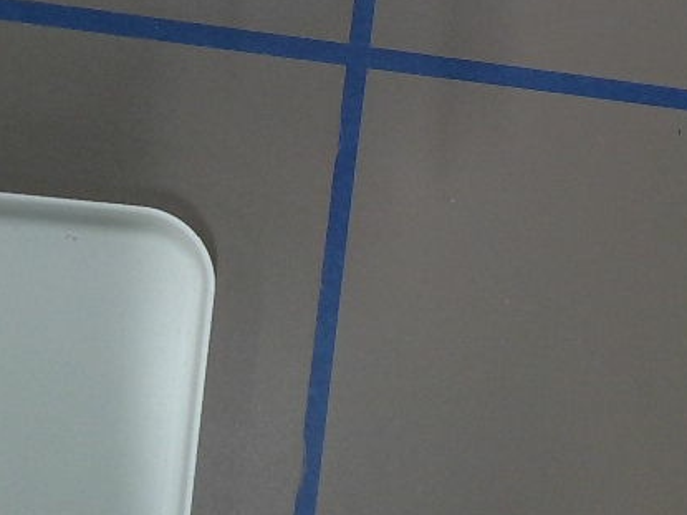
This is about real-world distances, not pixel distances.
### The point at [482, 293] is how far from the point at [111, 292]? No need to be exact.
Estimated: 17 cm.

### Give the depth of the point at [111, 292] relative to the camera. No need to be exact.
It's roughly 35 cm from the lens.

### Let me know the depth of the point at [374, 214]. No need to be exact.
Roughly 36 cm from the viewpoint.

